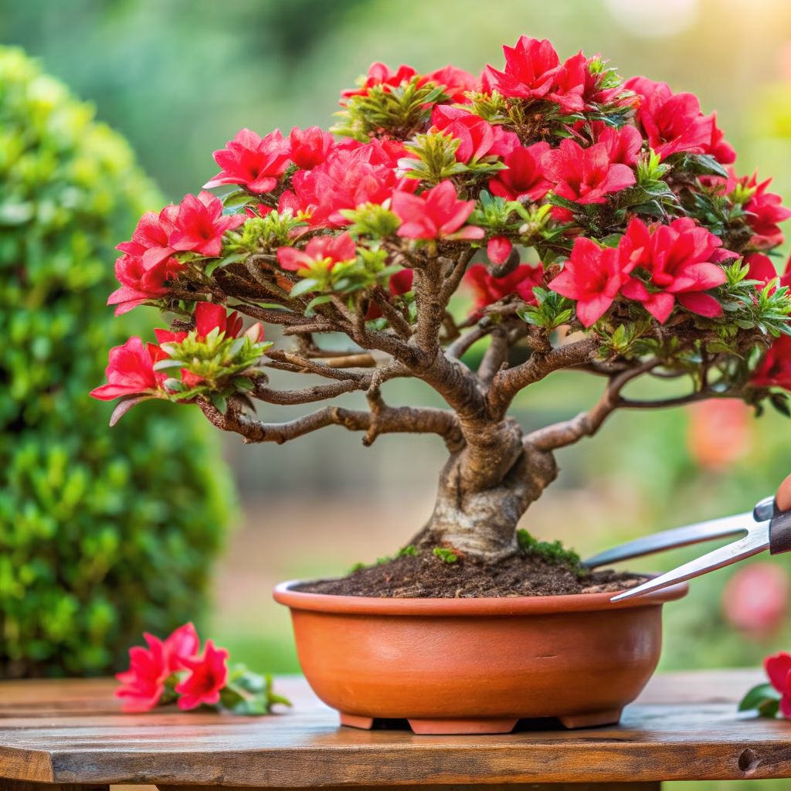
What's the depth of the pot base seen at column 486, row 724 in this frame? I need it in centimetres. Reply in plain English. -> Depth: 78.5 centimetres.
Q: distance between the terracotta pot seen at column 476, row 657 and the pot rim seen at column 465, row 605? I need it in centimetres. Reply in plain English. -> 2.8 centimetres
the depth at the pruning scissors seen at column 782, row 537? I need it in centimetres. Reply in plain English. -> It's roughly 80.1 centimetres from the lens.
Please tell me the depth of the pot rim seen at column 465, row 605 as seen from the camera. I need it in centimetres. Reply in plain English. -> 76.5 centimetres from the camera.
If I'm looking through this camera, how far away is the terracotta pot seen at column 476, row 657? I need it in centimetres. Reply in plain English. -> Roughly 77.4 centimetres.
In this image, is the bonsai tree seen at column 500, row 222 over 30 centimetres away from the camera? Write 1 for yes and 0 for no. -> 1
Can you tell how far the point at column 483, row 228 is from the camera? I need it in centimetres. Reply in plain English. -> I'd say 73.9 centimetres.
What's the 3D distance the pot base seen at column 486, row 724 to the pruning scissors seen at column 782, row 537? I need it in centimetres. Reply in plain English. -> Approximately 17.0 centimetres.
